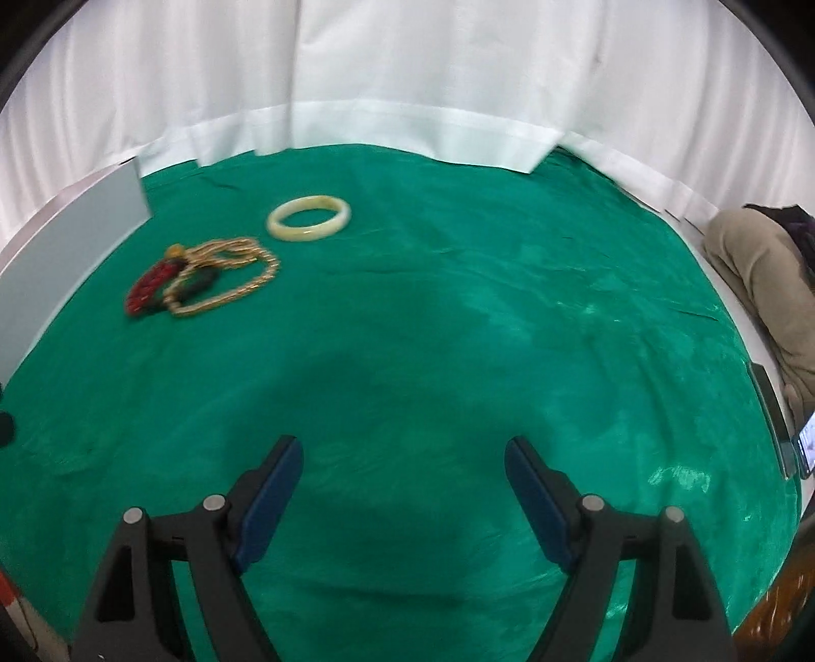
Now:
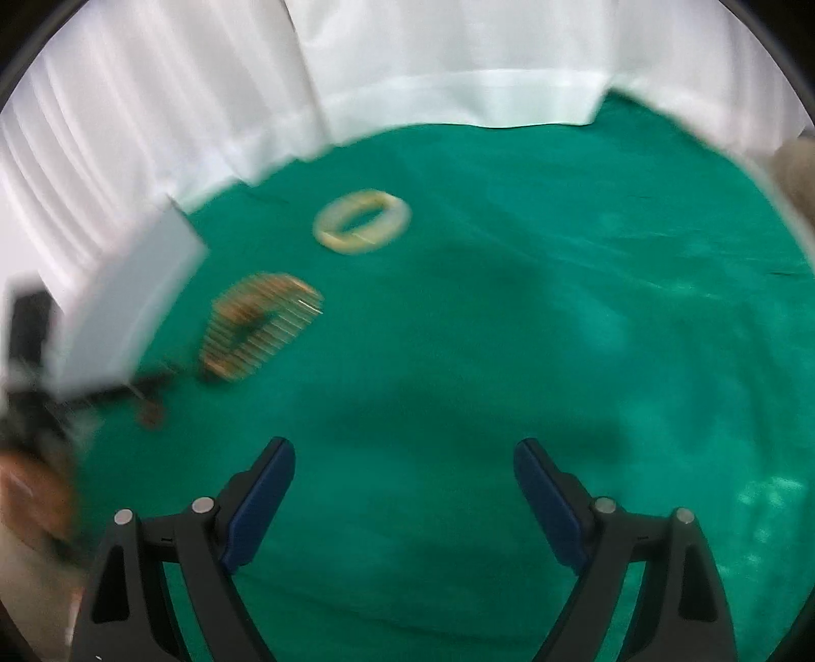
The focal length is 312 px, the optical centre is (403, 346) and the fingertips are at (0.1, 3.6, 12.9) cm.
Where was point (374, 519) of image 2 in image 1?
[308, 483]
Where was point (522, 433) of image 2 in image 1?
[447, 413]
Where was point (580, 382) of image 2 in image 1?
[498, 375]
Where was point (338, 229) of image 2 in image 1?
[284, 219]
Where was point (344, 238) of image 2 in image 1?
[288, 227]
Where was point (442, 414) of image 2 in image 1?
[373, 389]
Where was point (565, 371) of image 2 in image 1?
[484, 365]
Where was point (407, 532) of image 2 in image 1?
[341, 498]
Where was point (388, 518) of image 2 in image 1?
[322, 483]
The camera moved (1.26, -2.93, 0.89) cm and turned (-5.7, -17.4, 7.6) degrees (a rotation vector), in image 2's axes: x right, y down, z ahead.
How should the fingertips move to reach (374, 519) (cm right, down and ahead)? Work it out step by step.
Match in image 1: (308, 483)
Lens distortion: too large to triangulate
Depth ≈ 12.8 cm
Right of the camera ≈ -1.4 cm
Down from the camera ≈ 8.0 cm
Offset = (right, down, depth) − fingertips = (-1.4, 8.0, 12.8) − (0.1, 3.6, 12.9) = (-1.5, 4.4, -0.1) cm
Between the fingers? no
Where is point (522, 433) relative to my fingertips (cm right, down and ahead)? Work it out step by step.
Match in image 1: (447, 413)
Lens distortion: too large to triangulate
Depth ≈ 13.4 cm
Right of the camera ≈ 5.5 cm
Down from the camera ≈ 4.1 cm
Offset = (right, down, depth) − fingertips = (5.5, 4.1, 13.4) − (0.1, 3.6, 12.9) = (5.4, 0.5, 0.5) cm
Between the fingers? no
